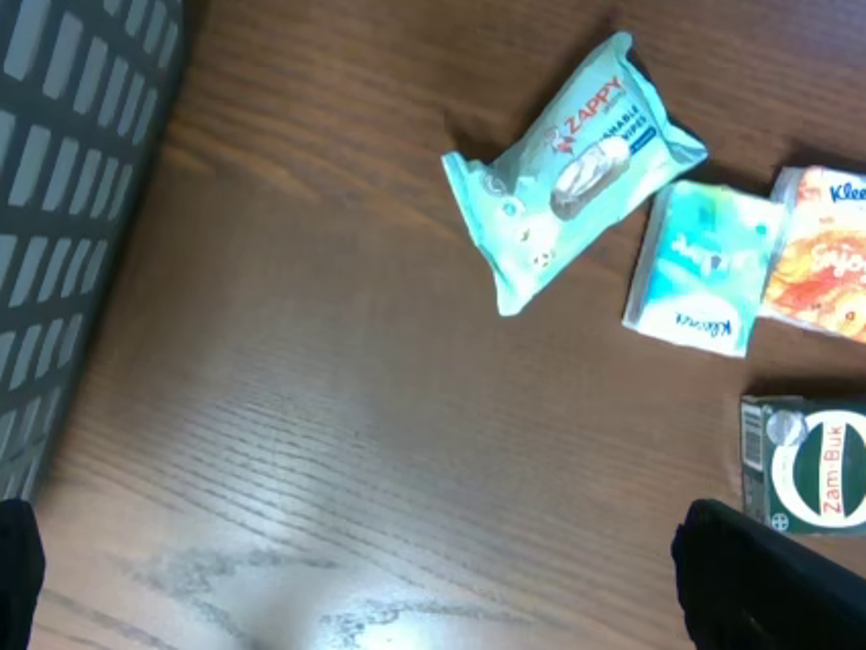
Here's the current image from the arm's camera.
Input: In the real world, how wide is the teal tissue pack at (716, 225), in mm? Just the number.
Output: 55
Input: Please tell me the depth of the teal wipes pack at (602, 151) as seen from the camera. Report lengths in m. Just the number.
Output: 0.296
